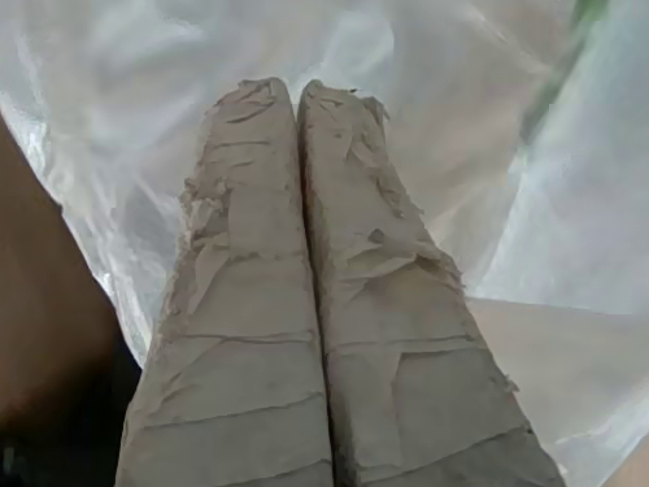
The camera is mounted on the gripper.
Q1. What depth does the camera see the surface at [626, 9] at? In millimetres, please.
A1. Its depth is about 495 mm.

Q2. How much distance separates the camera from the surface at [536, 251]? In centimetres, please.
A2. The depth is 59.0 cm.

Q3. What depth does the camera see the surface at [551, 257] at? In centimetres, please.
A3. Looks like 59.3 cm.

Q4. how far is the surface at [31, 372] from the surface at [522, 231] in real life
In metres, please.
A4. Roughly 0.466 m.

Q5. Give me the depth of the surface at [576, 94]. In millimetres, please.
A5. About 528 mm from the camera.

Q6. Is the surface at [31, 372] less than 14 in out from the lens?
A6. No

